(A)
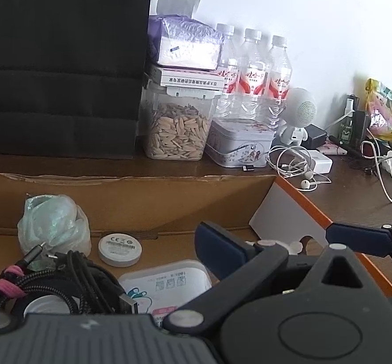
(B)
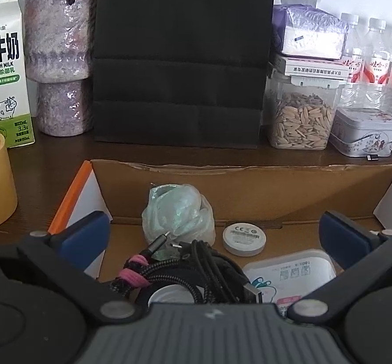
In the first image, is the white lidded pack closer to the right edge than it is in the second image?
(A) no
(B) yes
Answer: A
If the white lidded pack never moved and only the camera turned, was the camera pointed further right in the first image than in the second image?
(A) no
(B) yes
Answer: B
